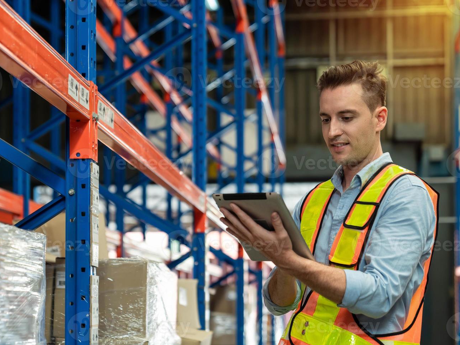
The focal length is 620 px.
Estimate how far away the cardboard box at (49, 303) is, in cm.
297.9
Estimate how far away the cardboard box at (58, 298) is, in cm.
296.3
